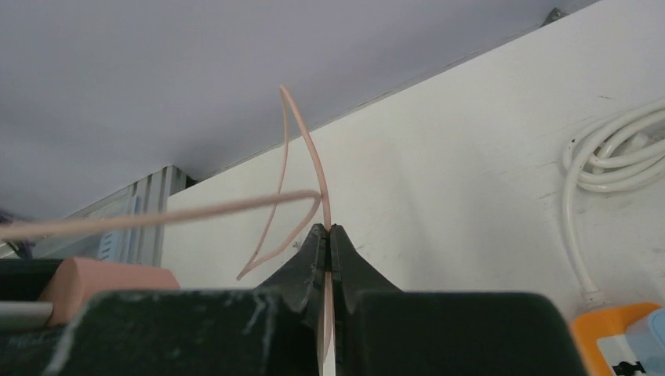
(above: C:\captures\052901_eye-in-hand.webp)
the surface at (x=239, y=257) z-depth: 36.7 cm
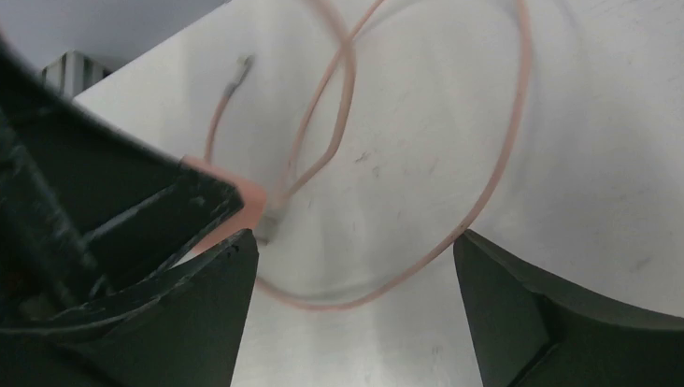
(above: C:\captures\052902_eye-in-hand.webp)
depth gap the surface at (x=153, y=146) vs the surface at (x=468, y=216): 11.4 cm
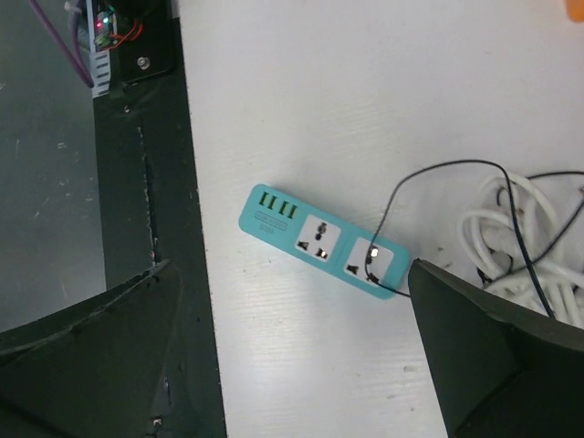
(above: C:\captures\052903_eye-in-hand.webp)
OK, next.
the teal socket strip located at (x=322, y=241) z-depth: 35.1 cm
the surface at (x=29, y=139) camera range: 49.6 cm
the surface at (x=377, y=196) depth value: 37.2 cm
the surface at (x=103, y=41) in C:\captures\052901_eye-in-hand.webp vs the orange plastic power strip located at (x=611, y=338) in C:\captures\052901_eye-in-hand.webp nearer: The orange plastic power strip located at (x=611, y=338) in C:\captures\052901_eye-in-hand.webp
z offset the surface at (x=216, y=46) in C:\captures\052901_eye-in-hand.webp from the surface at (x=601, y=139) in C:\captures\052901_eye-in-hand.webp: 11.3 cm
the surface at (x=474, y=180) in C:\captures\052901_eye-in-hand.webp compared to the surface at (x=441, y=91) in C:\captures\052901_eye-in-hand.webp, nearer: The surface at (x=474, y=180) in C:\captures\052901_eye-in-hand.webp
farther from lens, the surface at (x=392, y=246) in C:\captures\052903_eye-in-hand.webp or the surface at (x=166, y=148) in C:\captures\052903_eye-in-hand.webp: The surface at (x=166, y=148) in C:\captures\052903_eye-in-hand.webp
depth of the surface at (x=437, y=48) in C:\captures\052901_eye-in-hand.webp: 40.4 cm
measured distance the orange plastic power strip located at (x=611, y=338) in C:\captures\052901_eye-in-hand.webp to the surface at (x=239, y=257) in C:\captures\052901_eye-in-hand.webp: 31.4 cm
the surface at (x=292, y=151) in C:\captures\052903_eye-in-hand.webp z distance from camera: 39.9 cm
